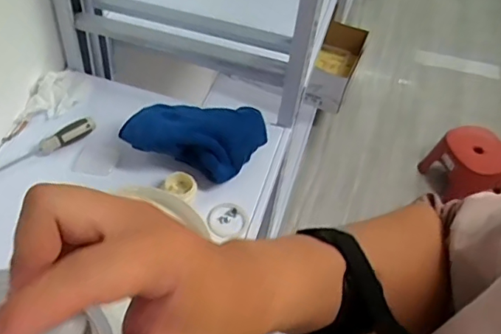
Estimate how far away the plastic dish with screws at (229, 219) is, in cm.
70.6
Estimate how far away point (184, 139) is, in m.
0.717
